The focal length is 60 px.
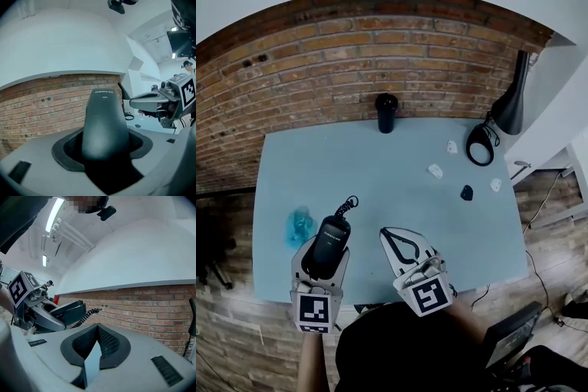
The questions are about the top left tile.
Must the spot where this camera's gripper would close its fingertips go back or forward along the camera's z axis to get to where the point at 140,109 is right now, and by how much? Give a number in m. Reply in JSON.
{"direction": "forward", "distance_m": 0.019}

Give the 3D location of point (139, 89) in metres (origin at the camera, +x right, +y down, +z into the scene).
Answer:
(0.753, -0.165, 0.895)

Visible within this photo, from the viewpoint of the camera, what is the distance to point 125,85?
2.920ft

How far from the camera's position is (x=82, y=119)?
0.659m

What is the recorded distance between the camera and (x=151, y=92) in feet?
0.459

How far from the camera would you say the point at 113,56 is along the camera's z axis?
704mm

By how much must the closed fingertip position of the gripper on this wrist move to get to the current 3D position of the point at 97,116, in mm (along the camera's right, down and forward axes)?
(-18, -26, -29)

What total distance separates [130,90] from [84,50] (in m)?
0.837

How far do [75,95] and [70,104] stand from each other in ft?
0.369

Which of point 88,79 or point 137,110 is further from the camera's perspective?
point 137,110

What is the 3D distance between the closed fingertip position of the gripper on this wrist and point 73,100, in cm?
59.0

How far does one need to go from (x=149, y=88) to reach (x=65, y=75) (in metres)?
2.579

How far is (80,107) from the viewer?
2.139 feet

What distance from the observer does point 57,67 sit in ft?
1.407

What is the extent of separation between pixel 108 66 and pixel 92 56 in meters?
0.220

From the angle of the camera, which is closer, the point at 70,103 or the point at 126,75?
the point at 70,103

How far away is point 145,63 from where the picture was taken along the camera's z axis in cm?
142.6

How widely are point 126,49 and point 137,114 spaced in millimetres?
1075

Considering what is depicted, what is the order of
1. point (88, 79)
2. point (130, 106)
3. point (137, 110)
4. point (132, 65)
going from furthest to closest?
point (137, 110) → point (132, 65) → point (88, 79) → point (130, 106)

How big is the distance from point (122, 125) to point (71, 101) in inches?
24.93

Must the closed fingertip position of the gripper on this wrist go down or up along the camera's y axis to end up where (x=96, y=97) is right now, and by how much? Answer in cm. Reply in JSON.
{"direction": "up", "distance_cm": 5.4}

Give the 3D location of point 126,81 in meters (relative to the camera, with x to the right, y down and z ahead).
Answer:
(0.461, -0.270, 0.865)

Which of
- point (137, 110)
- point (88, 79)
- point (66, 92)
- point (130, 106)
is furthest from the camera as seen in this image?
point (137, 110)

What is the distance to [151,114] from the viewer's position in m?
0.146

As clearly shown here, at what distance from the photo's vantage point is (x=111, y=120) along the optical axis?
0.073 meters

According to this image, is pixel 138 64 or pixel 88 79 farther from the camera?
pixel 138 64

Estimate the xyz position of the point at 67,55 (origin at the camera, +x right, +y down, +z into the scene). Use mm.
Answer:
(-308, -415, 458)
